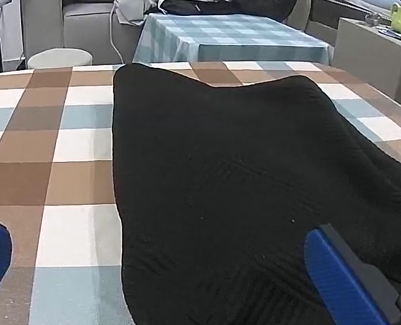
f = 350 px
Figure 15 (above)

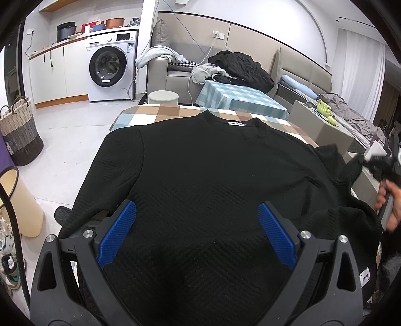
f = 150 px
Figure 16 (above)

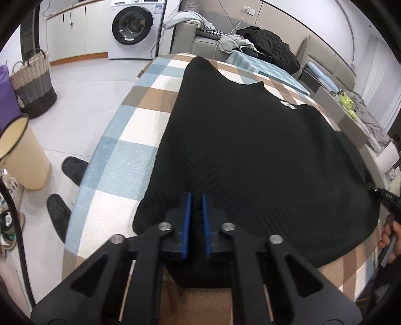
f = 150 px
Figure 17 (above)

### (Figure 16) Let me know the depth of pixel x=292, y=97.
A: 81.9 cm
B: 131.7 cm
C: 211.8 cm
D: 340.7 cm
C

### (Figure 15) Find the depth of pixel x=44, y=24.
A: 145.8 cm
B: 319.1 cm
A

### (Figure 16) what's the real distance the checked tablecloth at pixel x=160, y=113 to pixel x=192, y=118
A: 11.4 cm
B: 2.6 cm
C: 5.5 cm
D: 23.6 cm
A

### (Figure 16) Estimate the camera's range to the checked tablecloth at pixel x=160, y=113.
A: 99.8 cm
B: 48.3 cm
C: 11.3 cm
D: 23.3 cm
B

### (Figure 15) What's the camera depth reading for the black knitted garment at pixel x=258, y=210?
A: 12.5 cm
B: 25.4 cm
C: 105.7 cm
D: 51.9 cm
B

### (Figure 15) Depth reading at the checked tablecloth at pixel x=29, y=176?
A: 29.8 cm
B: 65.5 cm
A

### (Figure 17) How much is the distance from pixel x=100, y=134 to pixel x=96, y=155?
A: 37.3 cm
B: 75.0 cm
B

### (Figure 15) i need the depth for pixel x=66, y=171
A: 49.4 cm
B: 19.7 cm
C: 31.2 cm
C

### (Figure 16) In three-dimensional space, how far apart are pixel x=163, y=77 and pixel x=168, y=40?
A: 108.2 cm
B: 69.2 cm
B

